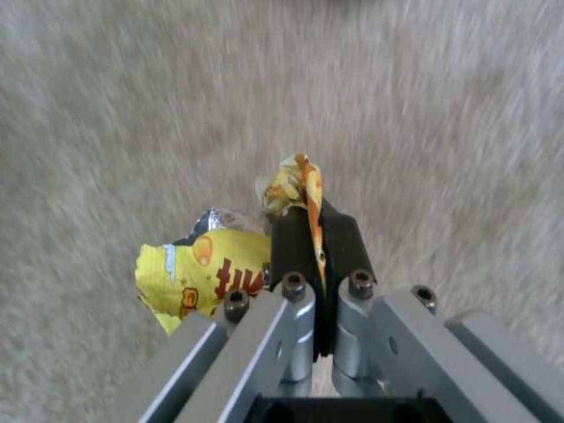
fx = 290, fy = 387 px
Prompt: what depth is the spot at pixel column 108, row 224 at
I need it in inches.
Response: 6.5

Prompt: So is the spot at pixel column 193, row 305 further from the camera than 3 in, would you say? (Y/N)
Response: Y

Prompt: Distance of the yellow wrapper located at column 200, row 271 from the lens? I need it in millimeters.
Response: 102

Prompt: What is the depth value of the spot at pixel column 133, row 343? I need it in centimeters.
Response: 16.4

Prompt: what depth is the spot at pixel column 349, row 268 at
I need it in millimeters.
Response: 99

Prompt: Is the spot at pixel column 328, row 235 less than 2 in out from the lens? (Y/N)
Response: N

